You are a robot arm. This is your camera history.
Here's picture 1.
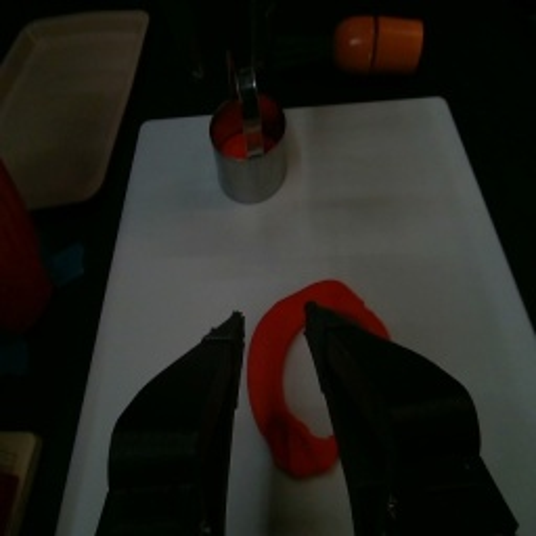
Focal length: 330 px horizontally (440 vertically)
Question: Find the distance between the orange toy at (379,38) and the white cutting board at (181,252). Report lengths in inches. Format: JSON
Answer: {"estimate_in": 9.6}

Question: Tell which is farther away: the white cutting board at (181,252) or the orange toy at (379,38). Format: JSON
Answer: {"estimate": "orange toy"}

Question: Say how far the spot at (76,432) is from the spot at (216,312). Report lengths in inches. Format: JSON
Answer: {"estimate_in": 4.4}

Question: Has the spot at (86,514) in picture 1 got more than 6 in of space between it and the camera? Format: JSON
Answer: {"estimate": true}

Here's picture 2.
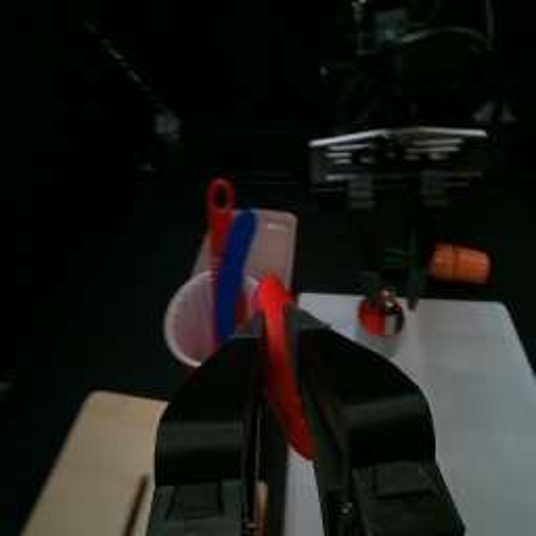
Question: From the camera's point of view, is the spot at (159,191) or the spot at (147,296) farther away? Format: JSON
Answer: {"estimate": "spot at (159,191)"}

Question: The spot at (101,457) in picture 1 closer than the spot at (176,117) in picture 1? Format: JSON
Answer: {"estimate": true}

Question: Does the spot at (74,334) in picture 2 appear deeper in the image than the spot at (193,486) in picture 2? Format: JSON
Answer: {"estimate": true}

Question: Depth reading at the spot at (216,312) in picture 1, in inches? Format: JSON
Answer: {"estimate_in": 9.6}

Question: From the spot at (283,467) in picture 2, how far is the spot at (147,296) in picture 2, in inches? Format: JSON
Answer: {"estimate_in": 12.8}

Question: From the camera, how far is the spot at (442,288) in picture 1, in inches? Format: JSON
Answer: {"estimate_in": 9.4}

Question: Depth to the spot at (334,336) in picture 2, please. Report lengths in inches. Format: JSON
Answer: {"estimate_in": 4.3}

